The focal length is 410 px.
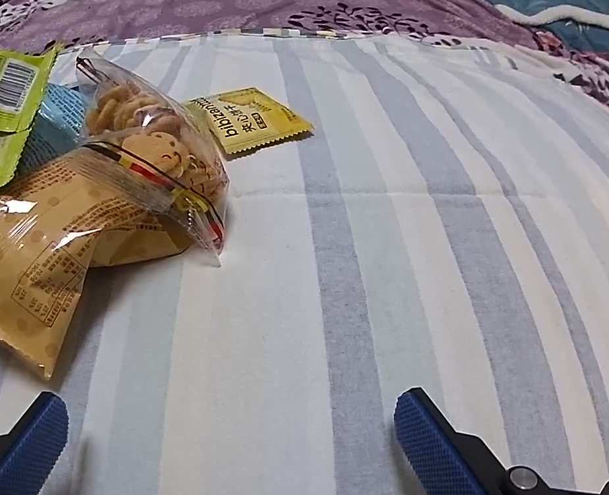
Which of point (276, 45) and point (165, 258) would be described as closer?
point (165, 258)

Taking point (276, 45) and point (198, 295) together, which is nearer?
point (198, 295)

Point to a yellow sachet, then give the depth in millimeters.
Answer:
[249,123], 227 millimeters

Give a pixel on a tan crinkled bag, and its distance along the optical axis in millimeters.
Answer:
(47,252), 123 millimeters

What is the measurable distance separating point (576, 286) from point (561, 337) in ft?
0.116

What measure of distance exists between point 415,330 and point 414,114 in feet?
0.568

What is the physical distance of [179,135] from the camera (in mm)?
155

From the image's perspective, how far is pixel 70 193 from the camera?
0.141 meters

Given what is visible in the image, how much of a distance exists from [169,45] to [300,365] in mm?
558

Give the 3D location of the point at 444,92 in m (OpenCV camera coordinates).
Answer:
(0.119, -0.126, 0.304)

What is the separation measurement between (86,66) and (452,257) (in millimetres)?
199

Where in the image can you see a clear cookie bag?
[160, 146]

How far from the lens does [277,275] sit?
0.164 metres

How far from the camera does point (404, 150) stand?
23.0 centimetres

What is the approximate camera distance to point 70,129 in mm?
192

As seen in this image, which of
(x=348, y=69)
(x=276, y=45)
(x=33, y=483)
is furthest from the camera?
(x=276, y=45)

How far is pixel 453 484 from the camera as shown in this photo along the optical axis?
7.7cm

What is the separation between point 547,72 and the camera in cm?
61.3

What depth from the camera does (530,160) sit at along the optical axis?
0.778 feet

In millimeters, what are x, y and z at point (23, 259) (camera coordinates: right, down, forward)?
(-99, 3, 119)
